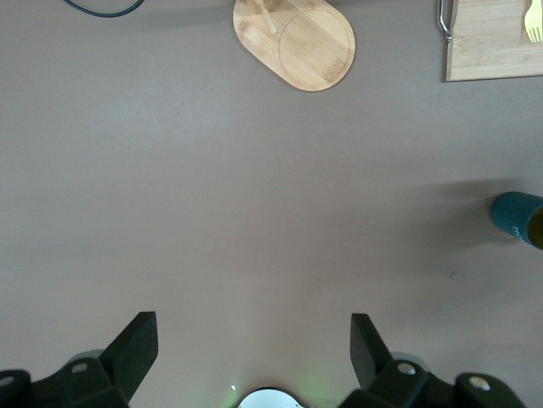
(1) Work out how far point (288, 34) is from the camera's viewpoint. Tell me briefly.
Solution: Approximately 21.6 in.
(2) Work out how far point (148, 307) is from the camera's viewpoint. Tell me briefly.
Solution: Approximately 27.1 in.
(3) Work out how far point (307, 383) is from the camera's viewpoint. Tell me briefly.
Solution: Approximately 28.2 in.
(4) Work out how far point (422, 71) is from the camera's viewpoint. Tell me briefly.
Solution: Approximately 22.2 in.
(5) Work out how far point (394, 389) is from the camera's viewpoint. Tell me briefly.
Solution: Approximately 3.8 in.
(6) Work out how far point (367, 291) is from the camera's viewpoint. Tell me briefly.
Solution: Approximately 26.0 in.
